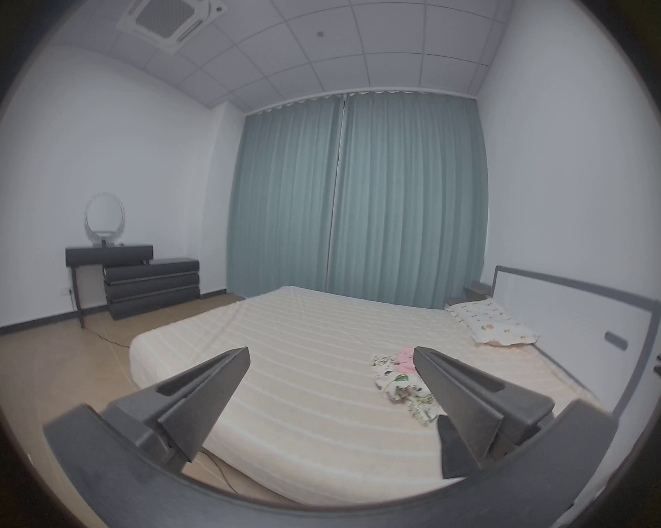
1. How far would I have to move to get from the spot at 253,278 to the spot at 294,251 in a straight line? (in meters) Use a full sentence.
The segment joining the spot at 253,278 and the spot at 294,251 has a length of 0.776 m.
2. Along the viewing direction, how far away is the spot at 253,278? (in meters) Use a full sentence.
Relative to the camera, the spot at 253,278 sits at a depth of 2.379 m.
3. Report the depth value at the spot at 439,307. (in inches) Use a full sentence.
Relative to the camera, the spot at 439,307 sits at a depth of 68.2 in.
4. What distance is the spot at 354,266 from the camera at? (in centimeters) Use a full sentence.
From the viewpoint of this photo, the spot at 354,266 is 194.8 cm away.
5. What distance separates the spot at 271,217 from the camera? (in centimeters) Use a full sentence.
The distance from the camera to the spot at 271,217 is 221.1 cm.
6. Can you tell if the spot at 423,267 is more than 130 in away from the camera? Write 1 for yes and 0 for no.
0
